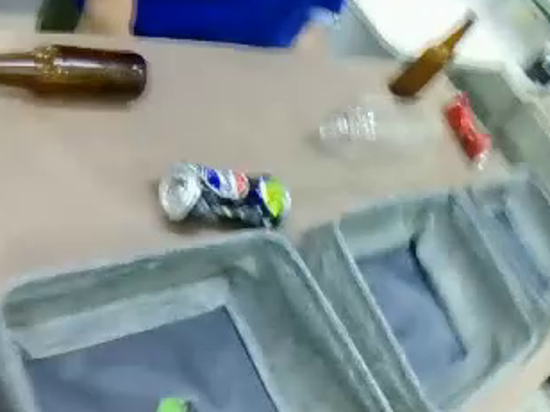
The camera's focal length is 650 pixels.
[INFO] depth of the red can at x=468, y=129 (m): 1.12
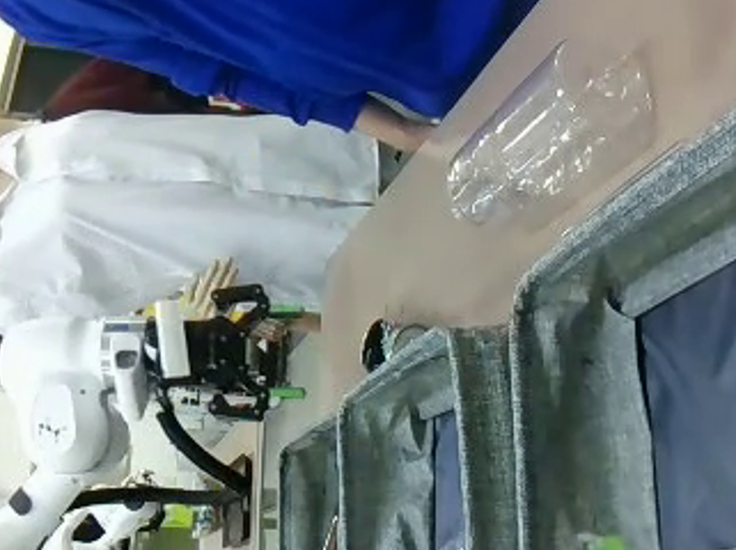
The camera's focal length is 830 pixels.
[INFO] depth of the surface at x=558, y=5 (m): 0.70
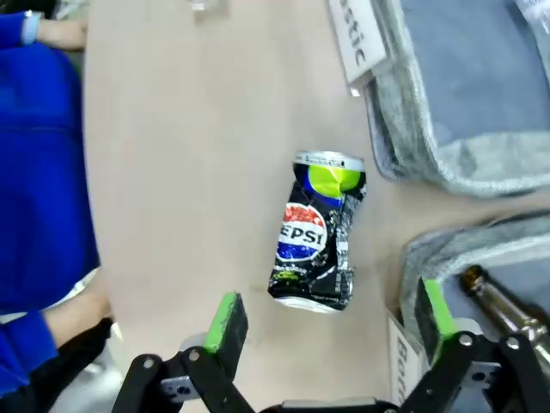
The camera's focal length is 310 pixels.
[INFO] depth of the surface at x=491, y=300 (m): 0.20
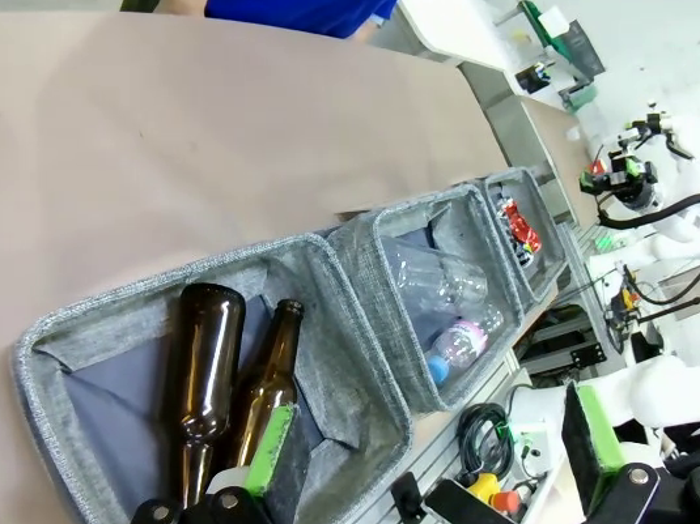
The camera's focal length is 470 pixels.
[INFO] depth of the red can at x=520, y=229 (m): 0.88
